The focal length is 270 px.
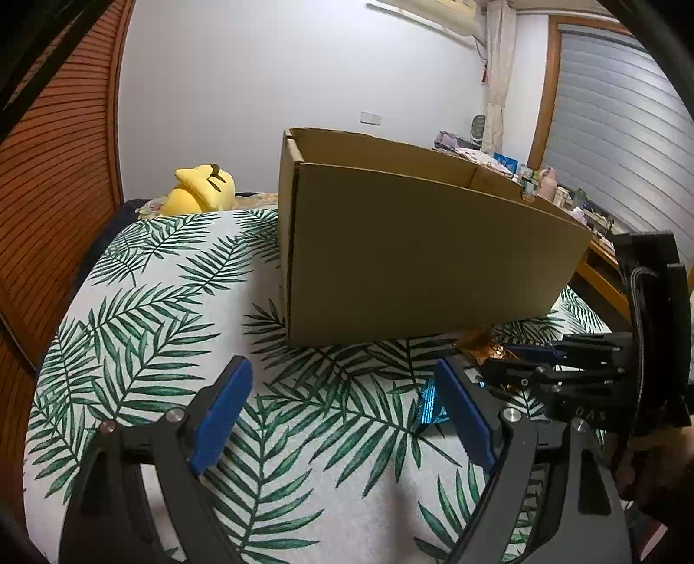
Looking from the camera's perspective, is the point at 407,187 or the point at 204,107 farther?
the point at 204,107

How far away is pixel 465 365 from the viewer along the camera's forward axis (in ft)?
0.62

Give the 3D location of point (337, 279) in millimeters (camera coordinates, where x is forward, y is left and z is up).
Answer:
(147, 4, 5)

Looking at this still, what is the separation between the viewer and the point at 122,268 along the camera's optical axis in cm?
20.9

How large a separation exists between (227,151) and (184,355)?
1.90 metres

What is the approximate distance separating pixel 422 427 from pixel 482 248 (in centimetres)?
12.0

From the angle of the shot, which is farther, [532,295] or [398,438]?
[532,295]

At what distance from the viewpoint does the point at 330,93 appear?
1.54 m

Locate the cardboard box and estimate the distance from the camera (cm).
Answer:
[416,256], 14.8 cm

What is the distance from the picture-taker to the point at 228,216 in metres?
0.33

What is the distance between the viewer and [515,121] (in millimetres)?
1476

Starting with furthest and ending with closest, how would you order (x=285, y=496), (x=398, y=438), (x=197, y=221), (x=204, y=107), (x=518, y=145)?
(x=518, y=145)
(x=204, y=107)
(x=197, y=221)
(x=398, y=438)
(x=285, y=496)

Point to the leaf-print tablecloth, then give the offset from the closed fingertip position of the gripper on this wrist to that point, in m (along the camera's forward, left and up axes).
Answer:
(143, 329), offset (0.030, 0.155, 0.003)

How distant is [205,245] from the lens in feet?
0.88

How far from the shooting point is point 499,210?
0.14 metres

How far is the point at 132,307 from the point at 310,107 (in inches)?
75.28

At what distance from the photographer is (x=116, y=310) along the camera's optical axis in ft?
0.55

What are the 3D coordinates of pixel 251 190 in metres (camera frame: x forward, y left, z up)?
(1.834, 0.704, 0.742)

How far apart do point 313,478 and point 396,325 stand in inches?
4.65
